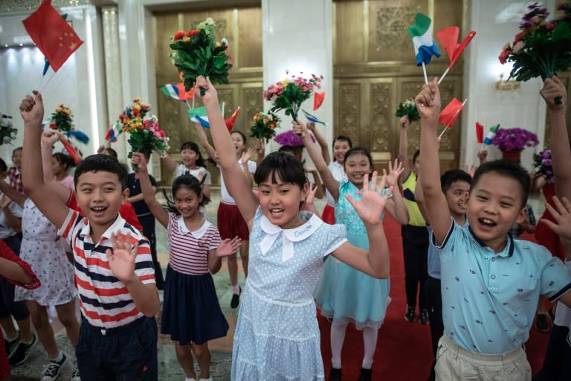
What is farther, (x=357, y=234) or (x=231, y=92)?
(x=231, y=92)

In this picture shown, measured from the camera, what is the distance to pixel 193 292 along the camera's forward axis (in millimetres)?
2445

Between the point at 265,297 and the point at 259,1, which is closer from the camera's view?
the point at 265,297

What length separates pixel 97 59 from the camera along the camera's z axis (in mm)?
9000

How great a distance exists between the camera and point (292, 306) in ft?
5.39

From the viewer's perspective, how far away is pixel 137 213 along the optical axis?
3887 mm

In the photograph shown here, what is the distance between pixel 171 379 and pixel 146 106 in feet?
7.78

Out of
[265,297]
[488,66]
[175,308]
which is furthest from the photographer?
[488,66]

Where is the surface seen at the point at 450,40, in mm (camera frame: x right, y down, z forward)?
(863, -781, 1980)

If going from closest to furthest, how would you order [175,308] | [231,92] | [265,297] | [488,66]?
[265,297] < [175,308] < [488,66] < [231,92]

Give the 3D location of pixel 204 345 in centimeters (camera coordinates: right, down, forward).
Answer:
(-52, 99, 243)

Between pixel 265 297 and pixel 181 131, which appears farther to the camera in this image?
pixel 181 131

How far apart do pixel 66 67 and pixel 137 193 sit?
23.1ft

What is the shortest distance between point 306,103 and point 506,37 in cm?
438

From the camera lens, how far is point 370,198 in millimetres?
1456

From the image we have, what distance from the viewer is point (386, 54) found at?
9.14 m

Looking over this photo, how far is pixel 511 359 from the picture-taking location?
153 cm

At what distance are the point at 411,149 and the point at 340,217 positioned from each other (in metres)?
7.12

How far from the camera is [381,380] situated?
8.45 feet

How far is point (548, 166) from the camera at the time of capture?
3.05 meters

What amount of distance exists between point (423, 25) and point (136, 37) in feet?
28.7

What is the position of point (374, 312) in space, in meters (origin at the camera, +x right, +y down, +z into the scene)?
(0.59, 0.81, 2.50)

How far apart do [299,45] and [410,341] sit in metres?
7.02
